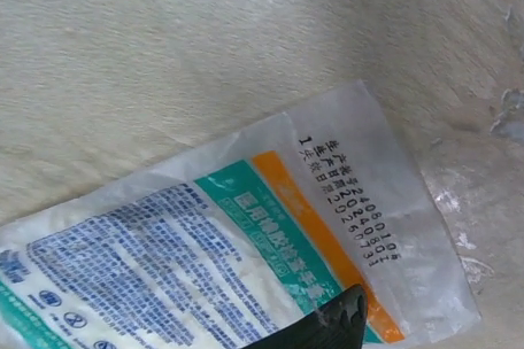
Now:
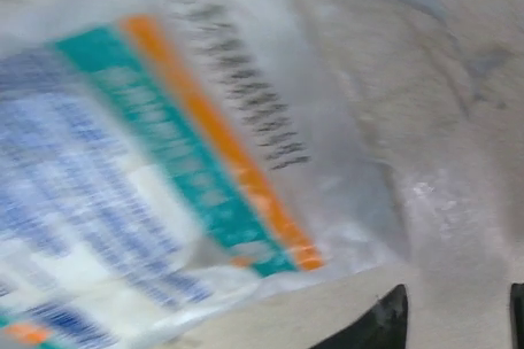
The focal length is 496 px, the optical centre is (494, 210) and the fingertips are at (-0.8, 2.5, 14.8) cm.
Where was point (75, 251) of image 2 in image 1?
[199, 341]
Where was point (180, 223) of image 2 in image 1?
[287, 313]
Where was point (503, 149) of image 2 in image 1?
out of view
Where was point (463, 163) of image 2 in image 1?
out of view
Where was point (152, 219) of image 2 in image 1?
[264, 311]
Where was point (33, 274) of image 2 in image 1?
out of view
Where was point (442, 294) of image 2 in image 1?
out of view
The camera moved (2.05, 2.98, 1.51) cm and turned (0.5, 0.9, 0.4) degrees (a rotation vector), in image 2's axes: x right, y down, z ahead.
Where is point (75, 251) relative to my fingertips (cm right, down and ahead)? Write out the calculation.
In image 1: (199, 341)
Lens distortion: small
Corrected for the turn = (199, 341) rotated by (-0.5, -0.9, -0.4) degrees = (189, 349)
Shift in x = 189 - 75 = 114 px
Pixels from centre = 189 - 494 = -305 px
Depth = (focal length * move right - pixels from centre * move ahead) / shift = (496 * 2.05 - (-305) * 1.51) / 114 = (1016.8 - (-460.55)) / 114 = 1477.35 / 114 = 13.0 cm
Right of the camera ~ -11.2 cm
Down from the camera ~ 1.1 cm
From the fingertips = (right, down, depth) - fingertips = (-11.2, 1.1, 13.0) - (-0.8, 2.5, 14.8) = (-10.4, -1.4, -1.8) cm
Between the fingers? no
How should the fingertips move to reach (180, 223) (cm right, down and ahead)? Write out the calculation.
In image 1: (287, 313)
Lens distortion: small
Corrected for the turn = (287, 313) rotated by (-0.5, -0.9, -0.4) degrees = (278, 320)
Shift in x = 278 - 180 = 98 px
Pixels from centre = 278 - 494 = -216 px
Depth = (focal length * move right - pixels from centre * move ahead) / shift = (496 * 2.05 - (-216) * 1.51) / 98 = (1016.8 - (-326.16)) / 98 = 1342.96 / 98 = 13.7 cm
Right of the camera = (x - centre x) * depth / focal length = (180 - 494) * 13.7 / 496 = -8.7 cm
Down from the camera = (y - centre y) * depth / focal length = (223 - 210) * 13.7 / 496 = 0.4 cm
From the fingertips = (right, down, depth) - fingertips = (-8.7, 0.4, 13.7) - (-0.8, 2.5, 14.8) = (-7.9, -2.1, -1.1) cm
Between the fingers? no
